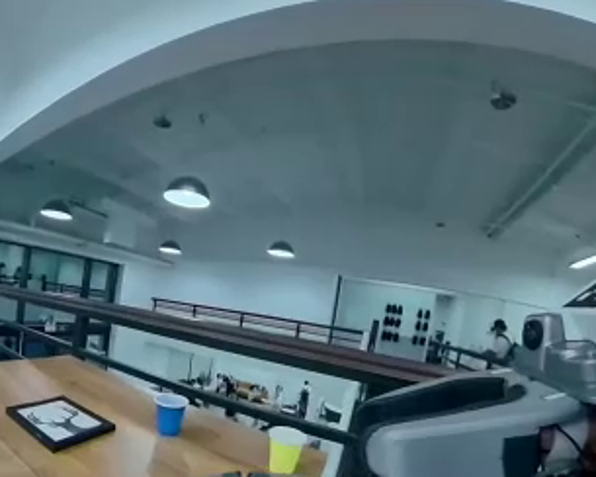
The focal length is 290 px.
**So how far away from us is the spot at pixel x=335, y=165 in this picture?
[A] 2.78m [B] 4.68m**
B

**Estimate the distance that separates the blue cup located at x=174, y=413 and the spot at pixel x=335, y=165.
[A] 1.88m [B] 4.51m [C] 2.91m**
B

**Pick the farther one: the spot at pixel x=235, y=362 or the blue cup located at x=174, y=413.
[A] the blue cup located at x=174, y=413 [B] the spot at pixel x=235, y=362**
B

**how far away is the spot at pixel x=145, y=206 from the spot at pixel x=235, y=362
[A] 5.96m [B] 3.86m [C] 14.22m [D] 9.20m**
B

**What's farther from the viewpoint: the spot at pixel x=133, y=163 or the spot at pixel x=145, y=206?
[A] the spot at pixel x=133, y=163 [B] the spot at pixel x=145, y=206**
B

